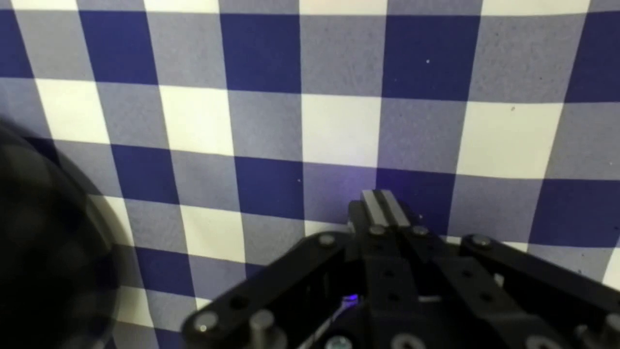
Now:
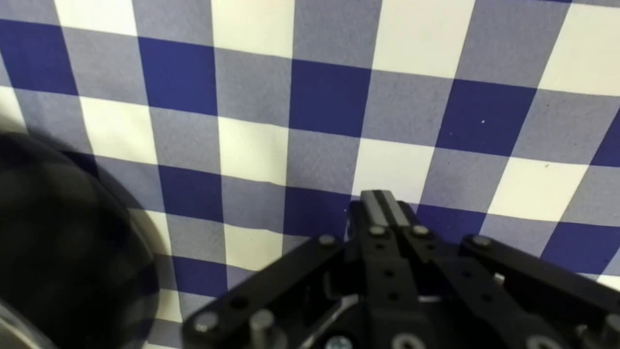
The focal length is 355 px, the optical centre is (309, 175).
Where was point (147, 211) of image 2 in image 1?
[106, 197]
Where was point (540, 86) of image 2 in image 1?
[484, 12]
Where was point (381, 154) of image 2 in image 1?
[325, 112]
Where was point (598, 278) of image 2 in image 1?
[611, 256]
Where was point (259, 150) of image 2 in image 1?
[202, 119]
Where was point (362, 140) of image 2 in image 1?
[303, 97]
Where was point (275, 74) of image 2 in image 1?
[206, 32]
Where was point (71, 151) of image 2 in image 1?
[33, 137]
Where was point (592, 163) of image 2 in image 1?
[566, 100]
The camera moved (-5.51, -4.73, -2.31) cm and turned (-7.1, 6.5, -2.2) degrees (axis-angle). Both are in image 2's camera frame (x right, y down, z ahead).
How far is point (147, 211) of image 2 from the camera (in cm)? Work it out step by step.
Match in image 1: (106, 197)
Lens distortion: small
Without the rotation = (106, 197) rotated by (7.1, -6.5, 2.2) degrees = (48, 144)
Parallax in x = 48 - 147 = -99 px
Pixels from centre = 48 - 309 = -261 px
Depth = (focal length * move right - pixels from centre * move ahead) / parallax = (355 * (-5.51) - (-261) * (-2.31)) / (-99) = (-1956.05 - 602.91) / (-99) = -2558.96 / (-99) = 25.8 cm
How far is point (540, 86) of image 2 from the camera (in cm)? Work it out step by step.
Match in image 1: (484, 12)
Lens distortion: small
Without the rotation = (484, 12) rotated by (7.1, -6.5, 2.2) degrees = (453, -28)
Parallax in y = -28 - 86 = -114 px
Pixels from centre = -28 - 175 = -203 px
Depth = (focal length * move down - pixels from centre * move ahead) / parallax = (355 * (-4.73) - (-203) * (-2.31)) / (-114) = (-1679.15 - 468.93) / (-114) = -2148.08 / (-114) = 18.8 cm
